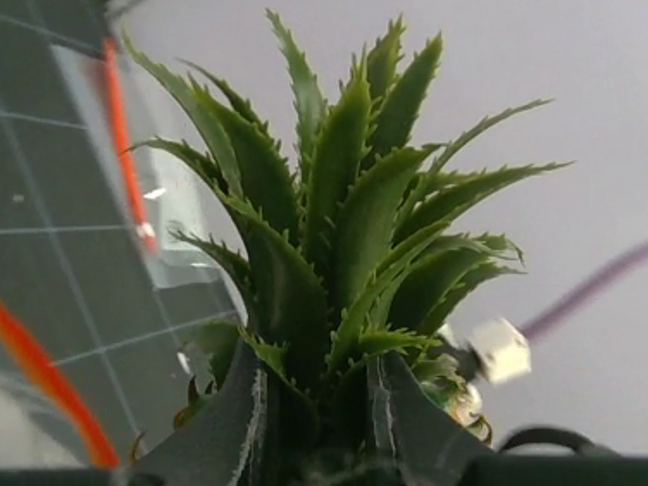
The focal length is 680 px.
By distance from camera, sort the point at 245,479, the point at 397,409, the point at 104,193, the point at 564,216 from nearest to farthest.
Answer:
1. the point at 245,479
2. the point at 397,409
3. the point at 104,193
4. the point at 564,216

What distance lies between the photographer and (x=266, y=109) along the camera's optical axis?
81.6cm

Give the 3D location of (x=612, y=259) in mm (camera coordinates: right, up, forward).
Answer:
(297, -17, 685)

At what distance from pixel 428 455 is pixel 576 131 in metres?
0.677

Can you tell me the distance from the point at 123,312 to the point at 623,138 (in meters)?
0.514

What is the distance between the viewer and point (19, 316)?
1.616ft

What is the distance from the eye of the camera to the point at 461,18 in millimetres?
734

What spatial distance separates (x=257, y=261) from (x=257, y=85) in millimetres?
725

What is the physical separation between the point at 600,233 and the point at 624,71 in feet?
0.539

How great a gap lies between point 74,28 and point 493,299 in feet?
1.756

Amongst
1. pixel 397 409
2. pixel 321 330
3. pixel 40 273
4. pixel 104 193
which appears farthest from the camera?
pixel 104 193

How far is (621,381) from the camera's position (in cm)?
68.0

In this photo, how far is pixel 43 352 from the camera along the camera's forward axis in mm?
497

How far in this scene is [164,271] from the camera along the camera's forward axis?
2.232ft

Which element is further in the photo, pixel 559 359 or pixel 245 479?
pixel 559 359

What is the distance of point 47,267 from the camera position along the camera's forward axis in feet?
1.772

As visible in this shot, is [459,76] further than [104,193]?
Yes

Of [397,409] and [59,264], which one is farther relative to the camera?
[59,264]

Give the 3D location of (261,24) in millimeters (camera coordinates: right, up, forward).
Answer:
(-74, 257, 815)

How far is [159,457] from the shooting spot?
82mm

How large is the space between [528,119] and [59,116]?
1.535ft

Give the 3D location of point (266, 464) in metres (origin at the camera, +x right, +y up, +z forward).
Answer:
(-0.007, -0.026, 0.079)

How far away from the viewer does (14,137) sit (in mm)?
575
